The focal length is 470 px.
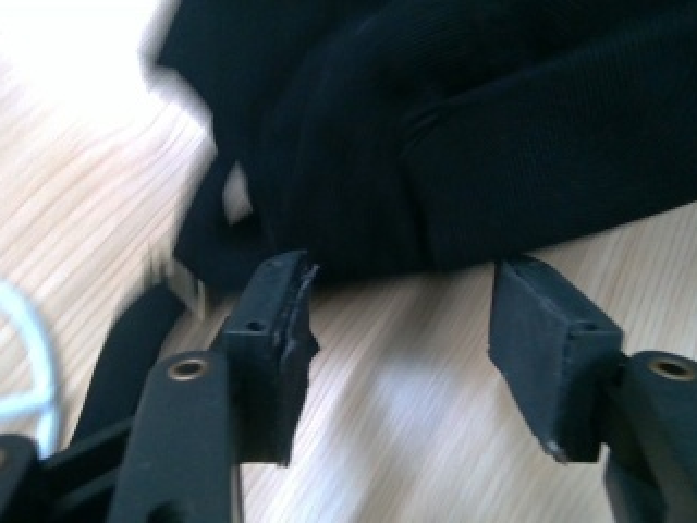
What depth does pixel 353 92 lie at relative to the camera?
0.092 m

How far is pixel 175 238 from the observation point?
0.545 ft

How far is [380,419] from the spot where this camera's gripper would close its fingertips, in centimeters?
3.6

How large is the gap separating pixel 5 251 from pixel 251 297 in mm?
154

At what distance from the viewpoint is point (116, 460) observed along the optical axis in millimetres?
65

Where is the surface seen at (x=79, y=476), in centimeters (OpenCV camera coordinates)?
(-3.6, 2.9, 6.3)

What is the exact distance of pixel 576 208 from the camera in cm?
9.2

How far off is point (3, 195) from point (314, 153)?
160 mm

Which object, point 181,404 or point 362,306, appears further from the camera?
point 362,306

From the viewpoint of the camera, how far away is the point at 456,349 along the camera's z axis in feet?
0.426

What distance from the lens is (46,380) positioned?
0.147 metres

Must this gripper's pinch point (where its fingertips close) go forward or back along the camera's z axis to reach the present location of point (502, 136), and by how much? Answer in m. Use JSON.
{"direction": "back", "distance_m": 0.024}

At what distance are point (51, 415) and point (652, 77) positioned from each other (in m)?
0.178

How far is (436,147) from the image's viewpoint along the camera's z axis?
0.299 feet

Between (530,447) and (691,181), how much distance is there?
7.2cm

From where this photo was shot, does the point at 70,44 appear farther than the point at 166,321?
Yes

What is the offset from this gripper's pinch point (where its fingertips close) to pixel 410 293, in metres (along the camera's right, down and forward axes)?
(0.008, 0.002, 0.027)

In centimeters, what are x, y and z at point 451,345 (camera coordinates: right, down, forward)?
(2.9, 2.3, 13.1)

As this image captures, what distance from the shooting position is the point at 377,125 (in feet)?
0.309

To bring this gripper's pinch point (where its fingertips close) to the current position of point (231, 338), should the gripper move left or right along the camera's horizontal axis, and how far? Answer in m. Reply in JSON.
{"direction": "left", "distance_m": 0.029}

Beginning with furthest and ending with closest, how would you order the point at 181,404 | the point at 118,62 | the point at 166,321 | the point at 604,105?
the point at 118,62 > the point at 166,321 > the point at 604,105 > the point at 181,404

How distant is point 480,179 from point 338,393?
2.79 inches

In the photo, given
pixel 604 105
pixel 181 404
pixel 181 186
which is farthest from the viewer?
pixel 181 186

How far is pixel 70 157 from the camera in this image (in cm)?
20.4

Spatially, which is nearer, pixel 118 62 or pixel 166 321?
pixel 166 321

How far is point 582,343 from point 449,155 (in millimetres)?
42

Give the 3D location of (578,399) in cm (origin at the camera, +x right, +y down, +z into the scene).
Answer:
(3.5, 2.1, 7.1)
